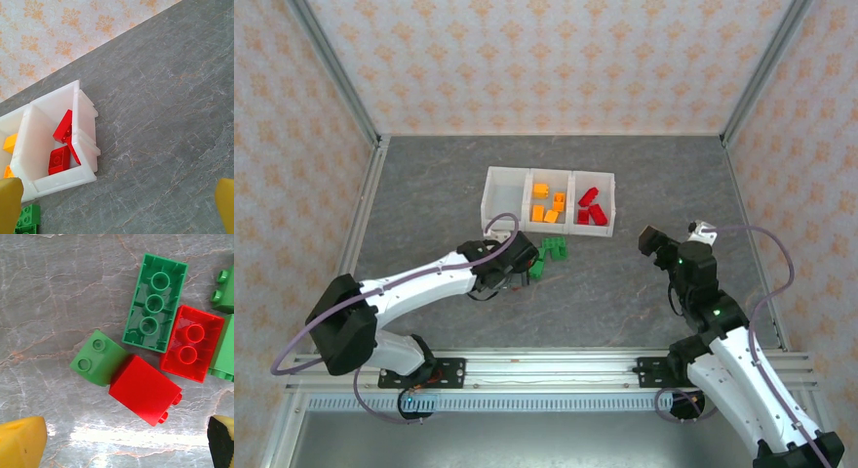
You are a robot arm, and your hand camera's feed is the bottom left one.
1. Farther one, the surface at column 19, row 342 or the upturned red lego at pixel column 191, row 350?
the surface at column 19, row 342
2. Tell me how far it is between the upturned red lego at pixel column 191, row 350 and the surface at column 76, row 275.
10.6 centimeters
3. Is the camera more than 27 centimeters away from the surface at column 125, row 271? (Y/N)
N
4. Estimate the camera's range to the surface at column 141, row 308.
16.1 centimeters
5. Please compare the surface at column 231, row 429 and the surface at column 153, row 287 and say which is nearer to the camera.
the surface at column 231, row 429
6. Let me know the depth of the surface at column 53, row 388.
16.9 centimeters
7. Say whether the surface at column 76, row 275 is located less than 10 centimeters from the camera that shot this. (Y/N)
N
